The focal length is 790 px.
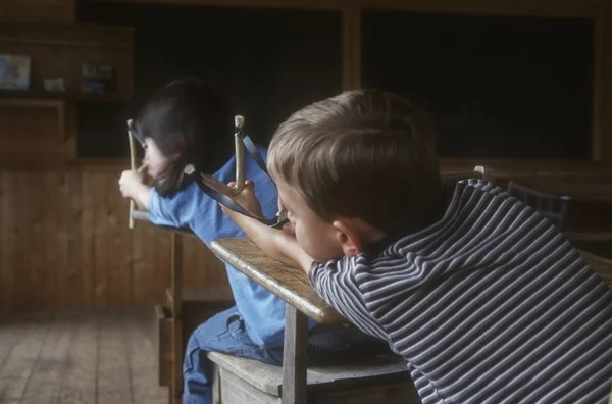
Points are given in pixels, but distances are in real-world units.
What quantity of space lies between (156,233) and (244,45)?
129 cm

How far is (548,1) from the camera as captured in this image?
17.6 ft

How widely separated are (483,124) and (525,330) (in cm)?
457

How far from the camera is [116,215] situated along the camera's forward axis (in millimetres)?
4855

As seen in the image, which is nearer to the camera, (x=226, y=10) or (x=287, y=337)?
(x=287, y=337)

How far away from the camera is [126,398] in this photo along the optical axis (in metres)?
3.13

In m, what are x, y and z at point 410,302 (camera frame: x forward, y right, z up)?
(0.90, 0.12, -0.11)

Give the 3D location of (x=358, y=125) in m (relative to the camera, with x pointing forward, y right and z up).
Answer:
(0.93, 0.06, 0.09)

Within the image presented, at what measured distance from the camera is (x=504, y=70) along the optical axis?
5305mm

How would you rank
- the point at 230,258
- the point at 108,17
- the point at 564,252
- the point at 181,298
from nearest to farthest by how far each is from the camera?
the point at 564,252 → the point at 230,258 → the point at 181,298 → the point at 108,17

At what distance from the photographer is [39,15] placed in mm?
4680

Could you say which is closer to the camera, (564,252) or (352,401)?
(564,252)

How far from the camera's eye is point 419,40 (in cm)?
521

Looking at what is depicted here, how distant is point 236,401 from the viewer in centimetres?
167

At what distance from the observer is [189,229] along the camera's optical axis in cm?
193

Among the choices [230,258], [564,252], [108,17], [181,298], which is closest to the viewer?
[564,252]

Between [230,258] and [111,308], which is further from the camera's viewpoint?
[111,308]

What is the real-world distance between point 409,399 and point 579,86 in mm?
4409

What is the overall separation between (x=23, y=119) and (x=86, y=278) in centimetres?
101

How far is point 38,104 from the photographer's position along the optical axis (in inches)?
179

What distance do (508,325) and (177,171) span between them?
114cm

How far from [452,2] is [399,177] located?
4580 millimetres

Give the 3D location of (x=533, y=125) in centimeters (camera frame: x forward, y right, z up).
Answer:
(537, 154, 51)
